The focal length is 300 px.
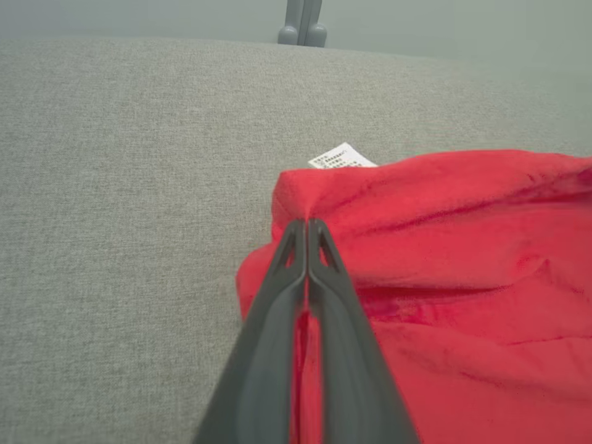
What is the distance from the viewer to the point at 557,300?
7.95 inches

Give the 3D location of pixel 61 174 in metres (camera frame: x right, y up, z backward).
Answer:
(-0.152, 0.031, -0.190)

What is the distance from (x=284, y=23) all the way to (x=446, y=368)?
648mm

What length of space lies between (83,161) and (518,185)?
29.6cm

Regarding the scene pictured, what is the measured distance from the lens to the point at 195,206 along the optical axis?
0.194 metres

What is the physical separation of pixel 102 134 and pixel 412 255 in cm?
22.6

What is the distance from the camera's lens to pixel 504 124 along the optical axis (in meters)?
0.298

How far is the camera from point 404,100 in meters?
0.290

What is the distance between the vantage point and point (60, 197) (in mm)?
183

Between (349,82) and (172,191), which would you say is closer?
(172,191)

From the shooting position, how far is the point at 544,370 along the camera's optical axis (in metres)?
0.172

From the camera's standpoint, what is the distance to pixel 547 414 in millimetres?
166

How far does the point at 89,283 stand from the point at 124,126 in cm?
12.0

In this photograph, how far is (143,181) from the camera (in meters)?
0.197

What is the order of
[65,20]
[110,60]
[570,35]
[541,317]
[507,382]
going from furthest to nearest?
1. [570,35]
2. [65,20]
3. [110,60]
4. [541,317]
5. [507,382]

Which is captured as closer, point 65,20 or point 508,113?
point 508,113

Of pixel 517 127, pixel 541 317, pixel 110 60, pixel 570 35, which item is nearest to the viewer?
pixel 541 317

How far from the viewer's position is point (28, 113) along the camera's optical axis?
0.692 ft

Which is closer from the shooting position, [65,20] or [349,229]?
[349,229]

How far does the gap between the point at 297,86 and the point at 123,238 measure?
19.9 centimetres

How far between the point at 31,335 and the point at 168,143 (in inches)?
5.46

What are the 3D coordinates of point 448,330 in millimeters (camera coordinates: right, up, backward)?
(88, -62, -172)

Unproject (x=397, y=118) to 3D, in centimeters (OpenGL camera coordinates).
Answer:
(9.4, 9.6, -27.2)
